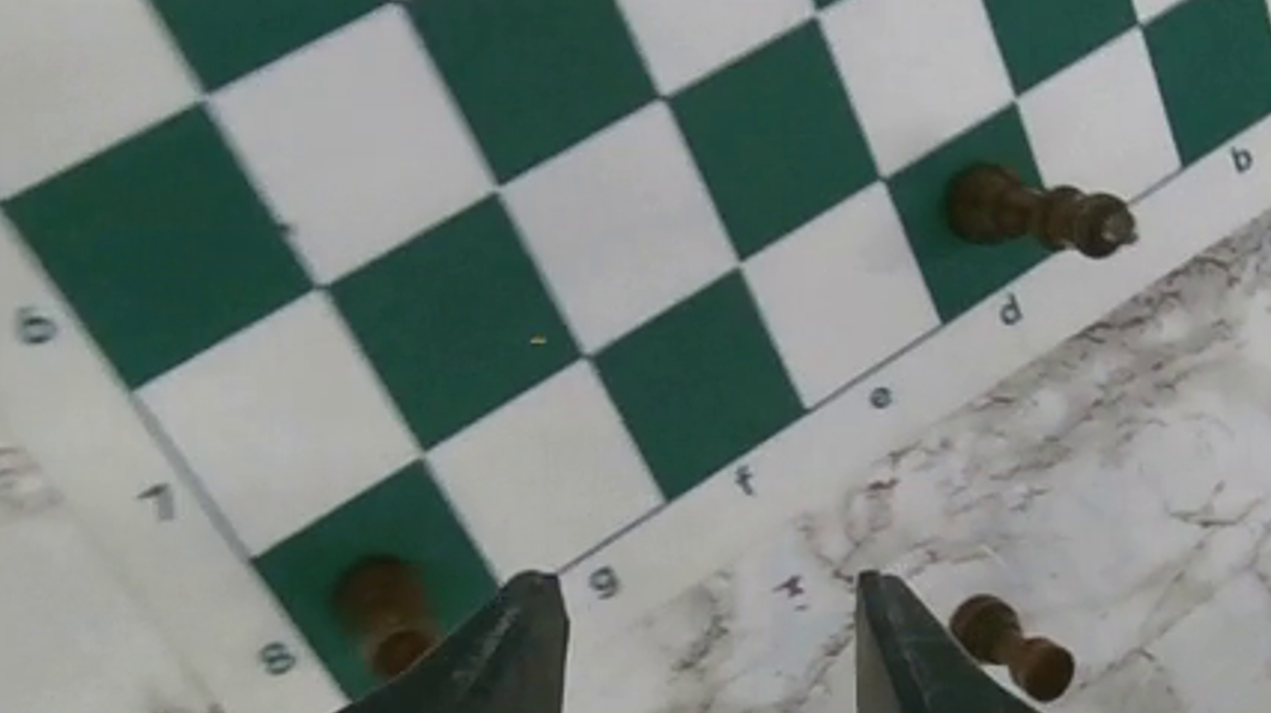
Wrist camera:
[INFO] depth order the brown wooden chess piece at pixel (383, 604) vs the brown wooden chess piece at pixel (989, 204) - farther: brown wooden chess piece at pixel (989, 204)
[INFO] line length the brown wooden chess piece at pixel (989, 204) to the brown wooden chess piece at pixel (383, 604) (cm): 14.7
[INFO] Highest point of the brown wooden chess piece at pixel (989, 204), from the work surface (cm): 4.8
